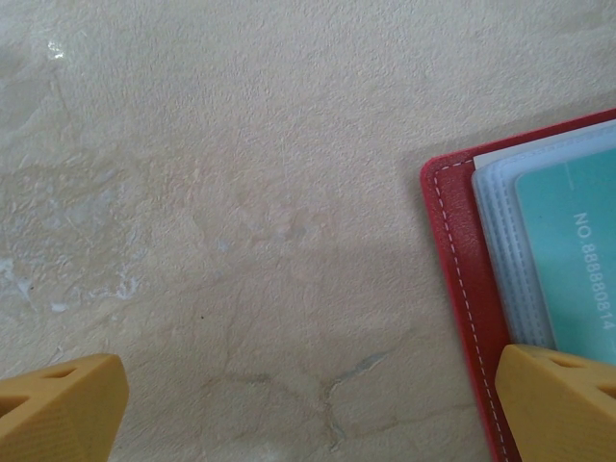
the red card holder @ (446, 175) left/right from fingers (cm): right: 3.6
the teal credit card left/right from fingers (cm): right: 6.0
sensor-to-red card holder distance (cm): 9.8
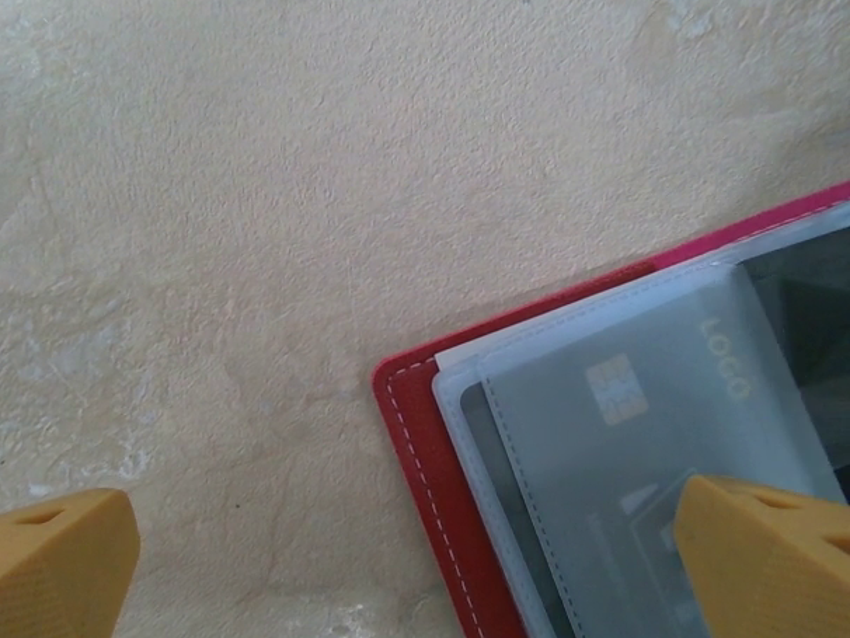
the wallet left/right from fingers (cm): right: 2.7
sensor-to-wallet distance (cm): 9.6
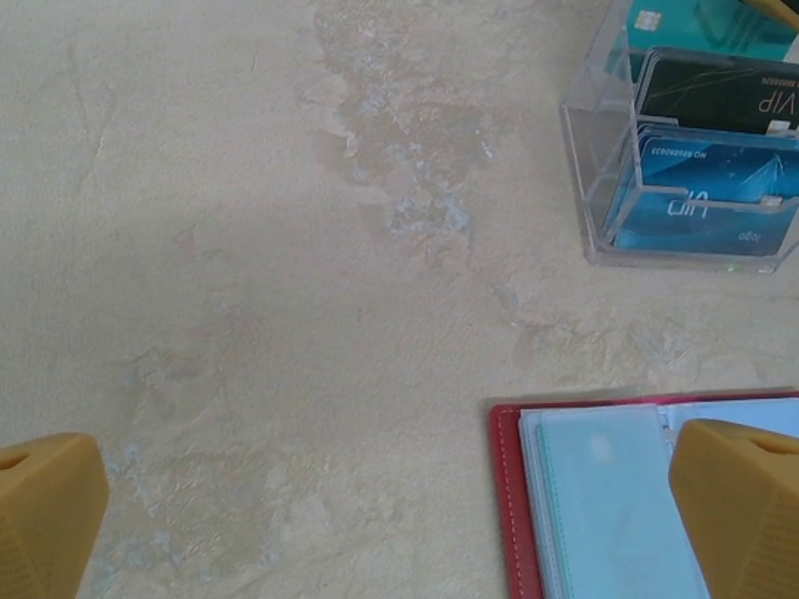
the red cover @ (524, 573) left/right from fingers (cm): right: 5.4
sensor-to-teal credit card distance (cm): 26.5
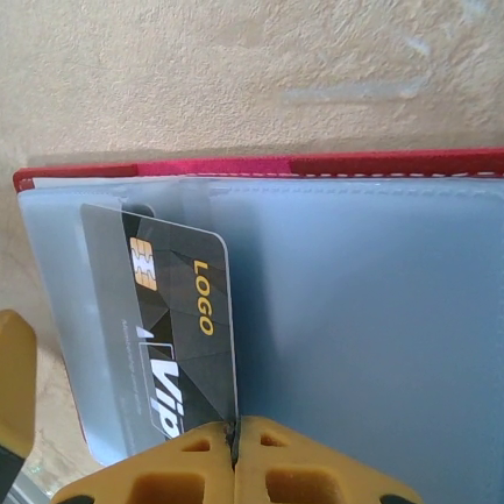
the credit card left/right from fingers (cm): left: 1.7
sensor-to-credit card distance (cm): 9.9
